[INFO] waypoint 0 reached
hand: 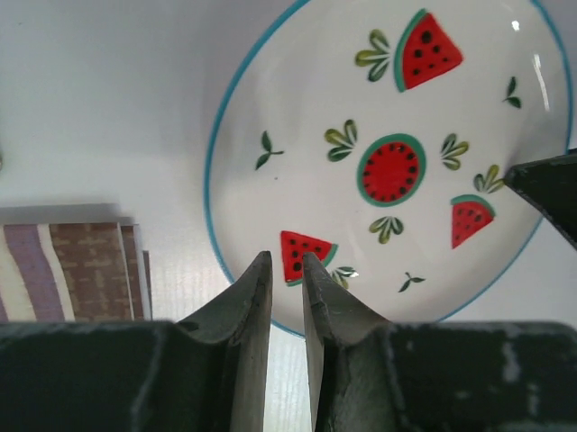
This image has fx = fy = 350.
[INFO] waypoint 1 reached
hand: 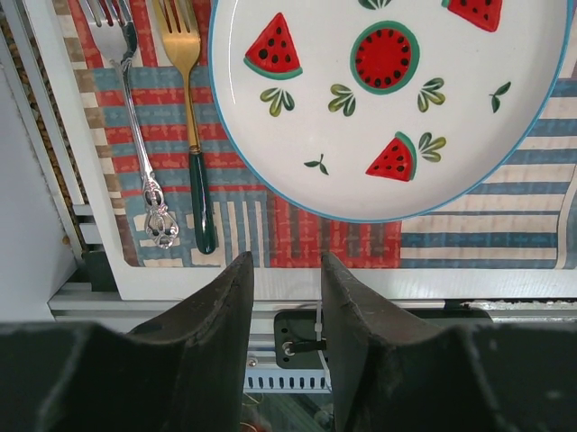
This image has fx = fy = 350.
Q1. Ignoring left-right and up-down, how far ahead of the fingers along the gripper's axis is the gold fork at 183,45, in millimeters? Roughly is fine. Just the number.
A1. 140

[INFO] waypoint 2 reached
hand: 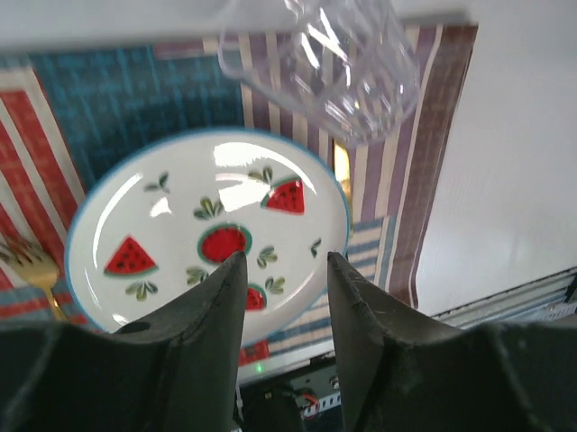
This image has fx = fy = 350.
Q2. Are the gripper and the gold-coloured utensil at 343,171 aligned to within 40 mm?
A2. No.

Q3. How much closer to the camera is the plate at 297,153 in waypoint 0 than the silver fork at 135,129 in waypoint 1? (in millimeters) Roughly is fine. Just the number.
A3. 63

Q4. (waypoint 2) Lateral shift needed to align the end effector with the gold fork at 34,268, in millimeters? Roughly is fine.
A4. 167 left

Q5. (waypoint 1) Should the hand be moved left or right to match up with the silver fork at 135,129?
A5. left

